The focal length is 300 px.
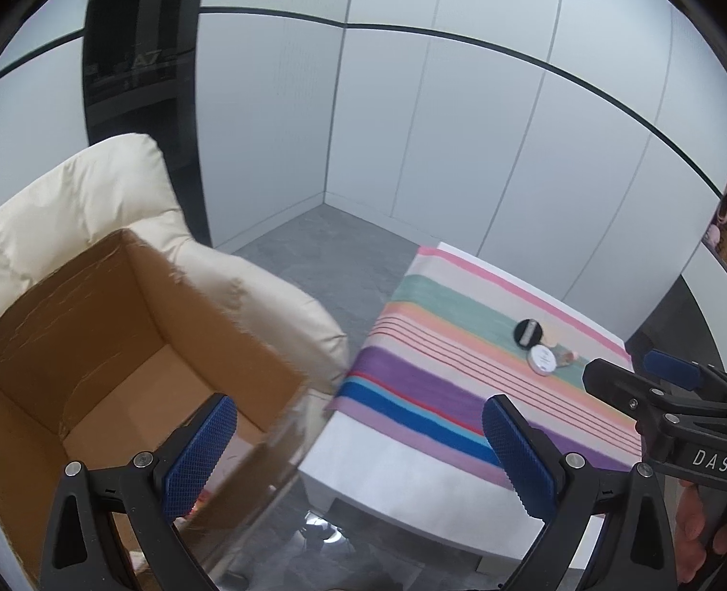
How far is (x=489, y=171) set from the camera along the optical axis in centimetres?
105.7

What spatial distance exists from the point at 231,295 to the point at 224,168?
0.824m

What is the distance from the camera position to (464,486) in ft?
0.907

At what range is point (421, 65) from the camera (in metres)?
0.927

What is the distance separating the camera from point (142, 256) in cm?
24.5

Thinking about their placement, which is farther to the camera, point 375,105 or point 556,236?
point 375,105

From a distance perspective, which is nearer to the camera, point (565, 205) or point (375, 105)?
point (565, 205)

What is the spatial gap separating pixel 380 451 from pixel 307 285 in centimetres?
89.2

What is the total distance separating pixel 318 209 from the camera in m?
1.575

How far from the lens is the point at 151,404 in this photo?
31.0cm

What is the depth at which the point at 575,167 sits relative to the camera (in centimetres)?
82.8

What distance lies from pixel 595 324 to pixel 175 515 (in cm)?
76.9

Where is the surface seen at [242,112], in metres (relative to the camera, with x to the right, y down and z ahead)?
(-0.439, -0.680, 0.863)

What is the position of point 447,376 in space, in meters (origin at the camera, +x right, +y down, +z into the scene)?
(0.118, 0.112, 0.387)

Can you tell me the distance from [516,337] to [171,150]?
1062 millimetres

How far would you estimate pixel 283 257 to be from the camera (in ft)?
4.057
